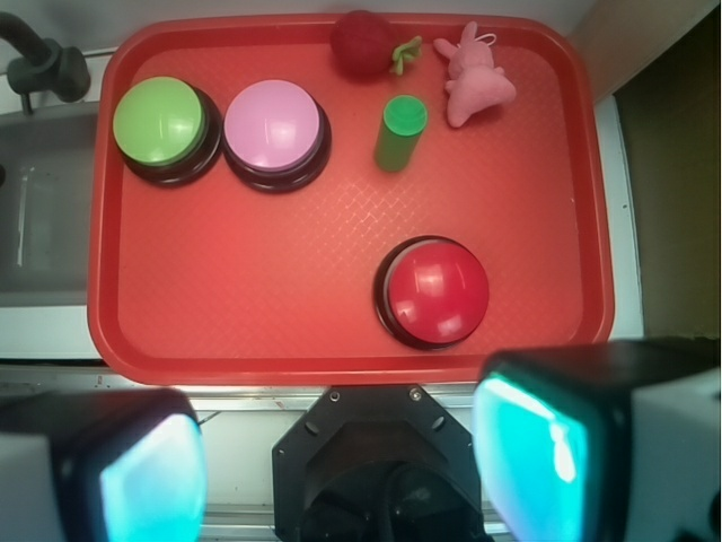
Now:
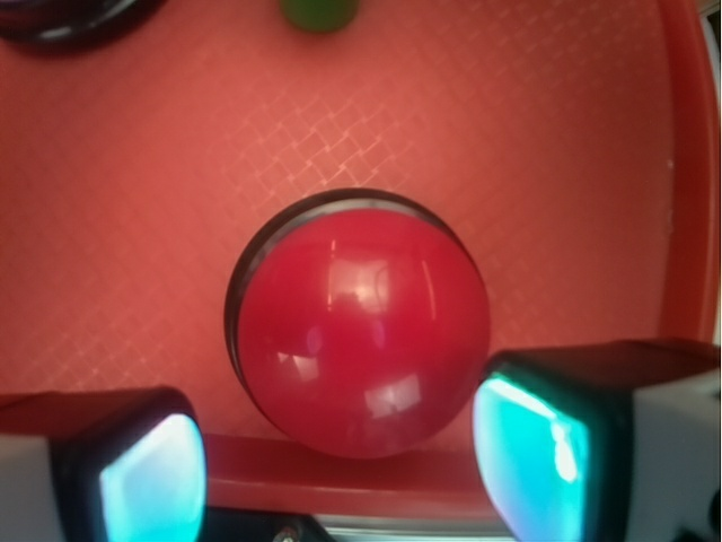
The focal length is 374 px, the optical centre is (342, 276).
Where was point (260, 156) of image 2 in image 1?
[376, 228]
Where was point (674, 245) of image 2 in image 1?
[581, 240]
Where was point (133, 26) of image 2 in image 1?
[313, 178]
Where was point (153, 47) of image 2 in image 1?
[324, 187]
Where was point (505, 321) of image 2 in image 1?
[498, 287]
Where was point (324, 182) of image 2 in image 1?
[406, 235]
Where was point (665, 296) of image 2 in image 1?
[581, 266]
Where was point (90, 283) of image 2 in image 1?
[308, 292]
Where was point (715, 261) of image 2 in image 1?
[602, 244]
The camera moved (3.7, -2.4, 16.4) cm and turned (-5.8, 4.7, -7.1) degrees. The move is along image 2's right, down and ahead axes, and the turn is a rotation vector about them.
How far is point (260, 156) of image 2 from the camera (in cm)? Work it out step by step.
In image 1: (376, 228)
Lens distortion: small
Without the rotation = (376, 228) rotated by (5.8, -4.7, 7.1) degrees = (354, 192)
Disparity in x = 354 − 260 = 94 px
Pixels from centre = 354 − 342 = 12 px
Depth = (focal length × move right − pixels from centre × move ahead) ÷ disparity = (374 × 3.7 − 12 × 16.4) ÷ 94 = (1383.8 − 196.8) ÷ 94 = 1187 ÷ 94 = 12.6 cm
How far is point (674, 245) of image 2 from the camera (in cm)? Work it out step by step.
In image 1: (581, 240)
Lens distortion: too large to triangulate
Estimated depth ≈ 14.1 cm
